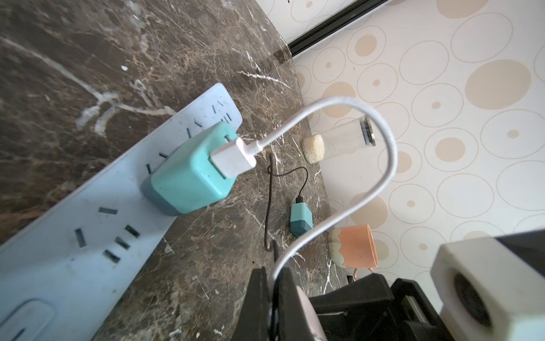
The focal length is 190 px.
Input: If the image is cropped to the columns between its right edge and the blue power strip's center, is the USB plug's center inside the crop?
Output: Yes
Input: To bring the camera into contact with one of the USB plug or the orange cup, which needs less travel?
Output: The USB plug
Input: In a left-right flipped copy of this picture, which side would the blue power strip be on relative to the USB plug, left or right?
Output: Right
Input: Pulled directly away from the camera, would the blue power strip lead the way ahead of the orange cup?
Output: No
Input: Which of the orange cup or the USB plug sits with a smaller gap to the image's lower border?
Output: The orange cup
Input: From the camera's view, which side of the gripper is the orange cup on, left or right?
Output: Right
